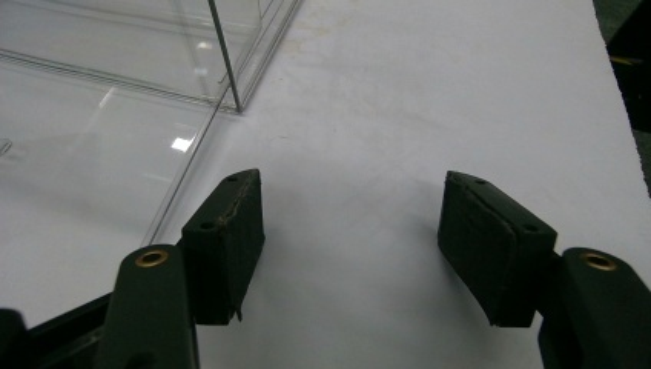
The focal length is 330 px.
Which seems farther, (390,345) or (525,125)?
(525,125)

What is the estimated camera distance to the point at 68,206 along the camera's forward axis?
0.367 feet

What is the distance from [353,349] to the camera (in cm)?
9.3

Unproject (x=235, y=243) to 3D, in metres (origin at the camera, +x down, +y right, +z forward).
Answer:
(0.013, -0.020, 0.073)

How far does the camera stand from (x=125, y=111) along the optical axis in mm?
133

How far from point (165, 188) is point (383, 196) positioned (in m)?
0.077

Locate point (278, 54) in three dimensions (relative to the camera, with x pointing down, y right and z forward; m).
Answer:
(-0.059, -0.021, 0.153)

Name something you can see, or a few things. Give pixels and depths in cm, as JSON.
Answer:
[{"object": "back box", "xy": [155, 46], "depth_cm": 15.3}]

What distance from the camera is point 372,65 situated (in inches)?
5.95

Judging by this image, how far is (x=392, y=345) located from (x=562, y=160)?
0.097 meters

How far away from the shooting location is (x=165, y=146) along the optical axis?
0.412 feet

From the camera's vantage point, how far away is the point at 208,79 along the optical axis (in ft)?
0.472

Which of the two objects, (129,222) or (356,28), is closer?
(129,222)

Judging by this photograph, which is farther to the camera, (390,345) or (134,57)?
(134,57)

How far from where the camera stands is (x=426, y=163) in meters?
0.126

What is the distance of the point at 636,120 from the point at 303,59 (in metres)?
1.314

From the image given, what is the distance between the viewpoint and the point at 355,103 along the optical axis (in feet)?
0.457

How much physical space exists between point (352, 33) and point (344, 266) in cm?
11.5
